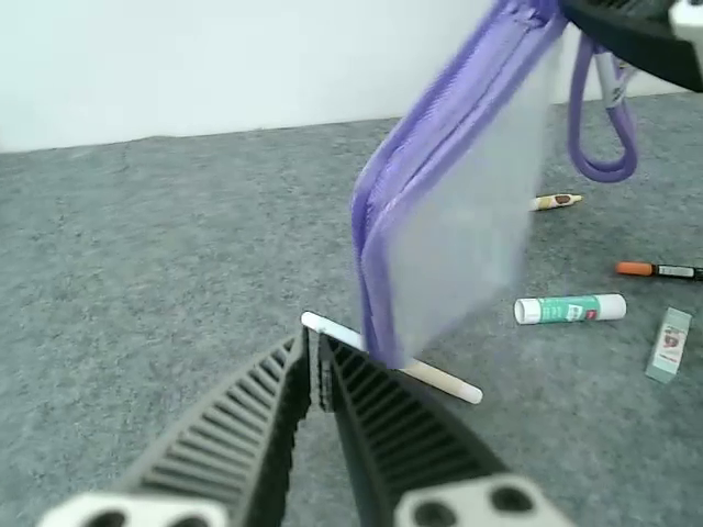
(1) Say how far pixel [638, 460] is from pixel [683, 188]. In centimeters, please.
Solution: About 29.9 centimeters
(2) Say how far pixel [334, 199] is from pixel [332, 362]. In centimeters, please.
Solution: About 35.8 centimeters
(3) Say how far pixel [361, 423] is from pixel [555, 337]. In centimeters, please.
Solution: About 32.5 centimeters
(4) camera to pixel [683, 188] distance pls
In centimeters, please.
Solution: About 49.2 centimeters
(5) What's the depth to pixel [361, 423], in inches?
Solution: About 3.8 inches
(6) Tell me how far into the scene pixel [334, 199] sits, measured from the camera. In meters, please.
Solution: About 0.467 meters
